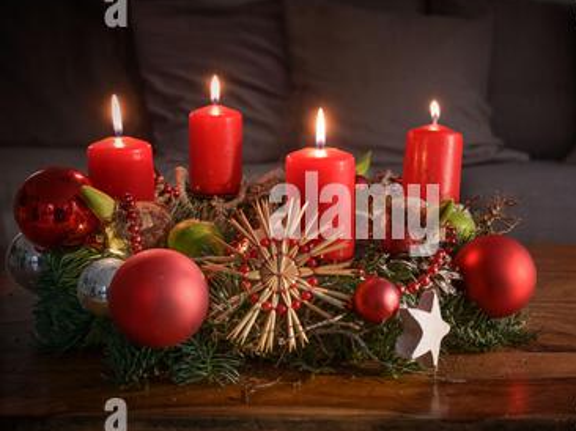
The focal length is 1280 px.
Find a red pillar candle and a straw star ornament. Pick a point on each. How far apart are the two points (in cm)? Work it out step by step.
Red pillar candle: pixel (326, 175), depth ≈ 98.4 cm
Straw star ornament: pixel (277, 280), depth ≈ 94.5 cm
Difference across the image ≈ 8.7 cm
Depth difference = 98.4 − 94.5 = 3.9 cm
Straight-line distance = √(difference across the image² + depth difference²) = √(8.7² + 3.9²) = 9.5 cm
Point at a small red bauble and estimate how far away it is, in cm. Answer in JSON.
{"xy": [158, 298], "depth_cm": 90.0}
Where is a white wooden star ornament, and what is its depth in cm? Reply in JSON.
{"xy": [422, 329], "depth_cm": 94.2}
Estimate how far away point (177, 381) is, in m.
0.934
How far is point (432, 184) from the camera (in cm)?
108.9
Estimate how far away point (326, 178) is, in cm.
98.5
